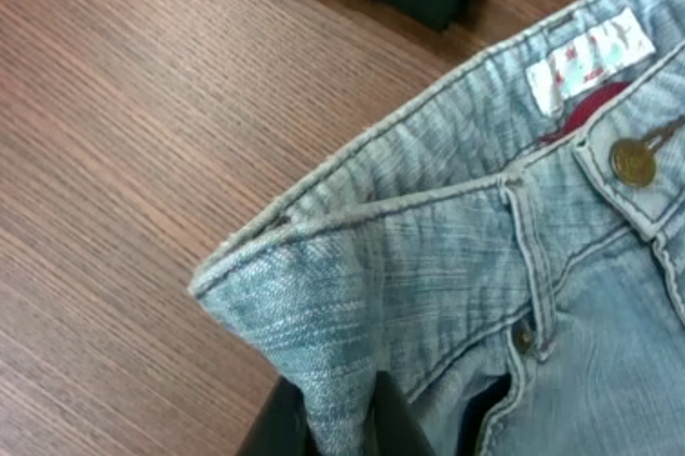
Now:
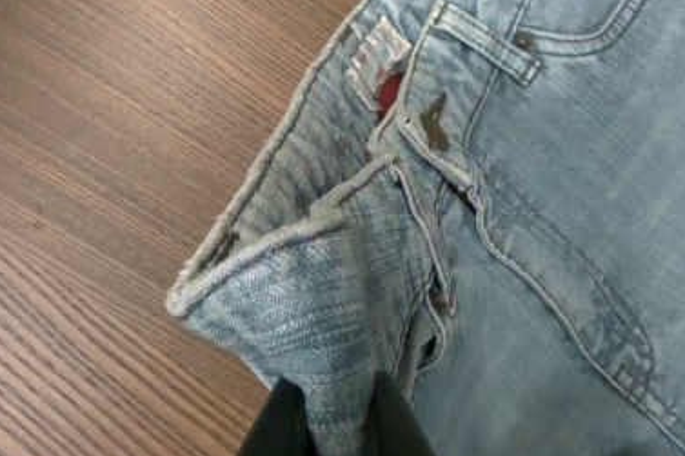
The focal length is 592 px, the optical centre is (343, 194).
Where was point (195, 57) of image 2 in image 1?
[115, 200]
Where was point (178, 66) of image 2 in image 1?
[95, 211]
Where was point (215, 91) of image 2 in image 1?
[138, 245]
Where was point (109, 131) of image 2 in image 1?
[8, 290]
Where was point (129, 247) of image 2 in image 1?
[25, 437]
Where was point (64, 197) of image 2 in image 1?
out of view
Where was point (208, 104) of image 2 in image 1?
[128, 260]
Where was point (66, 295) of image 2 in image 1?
out of view
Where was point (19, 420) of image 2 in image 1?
out of view
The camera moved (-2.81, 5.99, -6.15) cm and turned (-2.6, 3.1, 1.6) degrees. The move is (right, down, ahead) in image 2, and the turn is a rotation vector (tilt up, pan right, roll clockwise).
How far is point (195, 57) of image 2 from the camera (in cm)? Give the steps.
In image 1: (115, 200)
Lens distortion: small
With the camera's turn undone = (115, 200) rotated by (2.6, -3.1, -1.6) degrees = (77, 180)
Disparity in y = 180 − 57 = 123 px
Pixels from centre = 180 − 194 = -14 px
Depth = (focal length × move down − pixels from centre × move ahead) ÷ disparity = (592 × 5.99 − (-14) × (-6.15)) ÷ 123 = (3546.08 − 86.1) ÷ 123 = 3459.98 ÷ 123 = 28.1 cm
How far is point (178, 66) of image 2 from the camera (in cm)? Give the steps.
In image 1: (95, 211)
Lens distortion: small
With the camera's turn undone = (95, 211) rotated by (2.6, -3.1, -1.6) degrees = (57, 192)
Disparity in y = 192 − 66 = 126 px
Pixels from centre = 192 − 194 = -2 px
Depth = (focal length × move down − pixels from centre × move ahead) ÷ disparity = (592 × 5.99 − (-2) × (-6.15)) ÷ 126 = (3546.08 − 12.3) ÷ 126 = 3533.78 ÷ 126 = 28.0 cm
